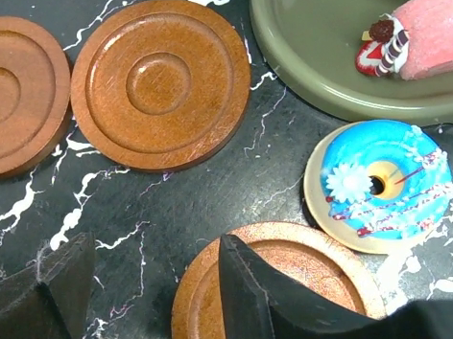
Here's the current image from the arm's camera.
What about the blue donut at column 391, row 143, within 30 cm of the jaw tips? -> Yes
The brown saucer at column 161, row 71: how far in front of the fingers, along the direction the hand points? In centimeters, please. Leave out the unit. -> 14
